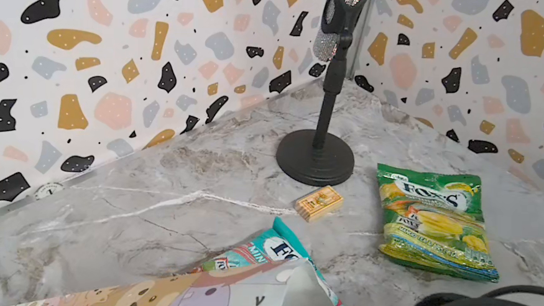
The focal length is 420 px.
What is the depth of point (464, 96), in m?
0.71
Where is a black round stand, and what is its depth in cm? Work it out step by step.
Location: (320, 167)
Opposite edges: (277, 149), (353, 167)
Size in pixels = √((353 − 277)² + (167 − 149)²) = 78 px
Real size ≈ 11.3 cm
Depth = focal length × real size ÷ size in pixels = 420 × 11.3 ÷ 78 = 60.8 cm
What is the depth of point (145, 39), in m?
0.57
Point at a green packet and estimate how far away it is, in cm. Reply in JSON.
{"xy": [436, 240], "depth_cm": 49.1}
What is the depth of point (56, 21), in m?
0.48
